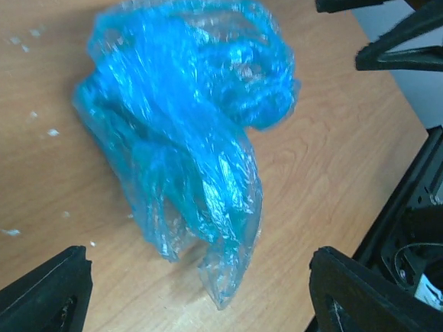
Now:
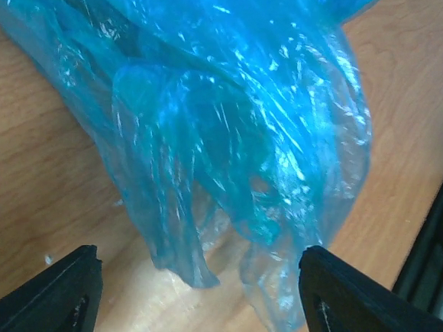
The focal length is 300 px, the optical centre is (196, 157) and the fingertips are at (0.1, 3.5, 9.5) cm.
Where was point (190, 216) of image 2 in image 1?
[161, 212]
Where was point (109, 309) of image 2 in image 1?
[124, 275]
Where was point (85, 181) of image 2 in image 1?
[113, 202]
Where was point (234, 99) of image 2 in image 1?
[184, 159]
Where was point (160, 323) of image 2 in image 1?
[153, 288]
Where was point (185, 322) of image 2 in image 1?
[168, 290]
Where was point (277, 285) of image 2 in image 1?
[218, 269]
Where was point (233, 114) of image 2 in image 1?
[184, 166]
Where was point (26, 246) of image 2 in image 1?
[82, 235]
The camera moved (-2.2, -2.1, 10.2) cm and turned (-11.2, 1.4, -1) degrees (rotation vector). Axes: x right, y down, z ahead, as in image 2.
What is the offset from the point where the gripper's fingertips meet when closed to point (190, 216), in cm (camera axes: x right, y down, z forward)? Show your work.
Same point in image 1: (161, 212)
Lens distortion: small
With the camera's turn undone = (161, 212) rotated by (11.2, -1.4, 1) degrees = (154, 152)
Shift in y = 152 − 216 = -64 px
Pixels from centre = 152 − 157 = -5 px
Depth = (focal length × move down − pixels from centre × move ahead) ÷ shift = (300 × (-2.1) − (-5) × 10.2) ÷ (-64) = (-630 − (-51)) ÷ (-64) = -579 ÷ (-64) = 9.0 cm
Right of the camera = (x − centre x) × depth ÷ focal length = (190 − 196) × 9.0 ÷ 300 = -0.2 cm
Down from the camera = (y − centre y) × depth ÷ focal length = (216 − 157) × 9.0 ÷ 300 = 1.8 cm
From the fingertips = (right, down, depth) − fingertips = (-0.2, 1.8, 9.0) − (0.1, 3.5, 9.5) = (-0.3, -1.7, -0.5) cm
Is that point where the fingertips would close? maybe
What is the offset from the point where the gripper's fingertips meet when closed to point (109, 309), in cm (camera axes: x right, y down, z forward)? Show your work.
Same point in image 1: (124, 275)
Lens distortion: small
With the camera's turn undone = (124, 275) rotated by (11.2, -1.4, 1) degrees = (119, 211)
Shift in y = 211 − 309 = -98 px
Pixels from centre = 211 − 157 = 54 px
Depth = (focal length × move down − pixels from centre × move ahead) ÷ shift = (300 × (-2.1) − 54 × 10.2) ÷ (-98) = (-630 − 550.8) ÷ (-98) = -1180.8 ÷ (-98) = 12.0 cm
Right of the camera = (x − centre x) × depth ÷ focal length = (109 − 196) × 12.0 ÷ 300 = -3.5 cm
Down from the camera = (y − centre y) × depth ÷ focal length = (309 − 157) × 12.0 ÷ 300 = 6.1 cm
From the fingertips = (right, down, depth) − fingertips = (-3.5, 6.1, 12.0) − (0.1, 3.5, 9.5) = (-3.6, 2.6, 2.5) cm
Is that point where the fingertips would close? no
